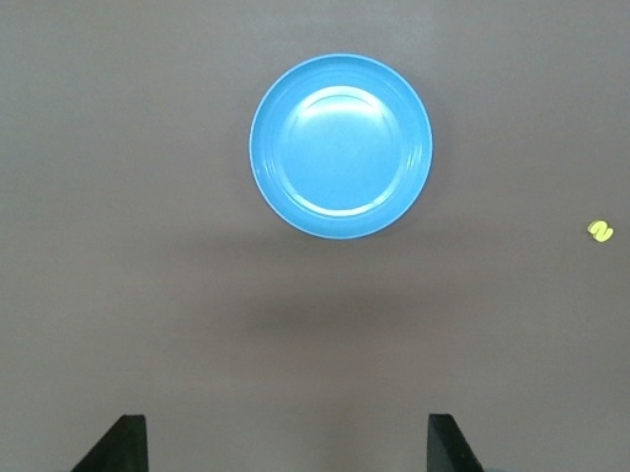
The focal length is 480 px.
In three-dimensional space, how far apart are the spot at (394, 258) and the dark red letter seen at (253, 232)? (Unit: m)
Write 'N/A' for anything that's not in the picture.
N/A
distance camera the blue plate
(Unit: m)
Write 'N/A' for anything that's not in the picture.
0.534 meters
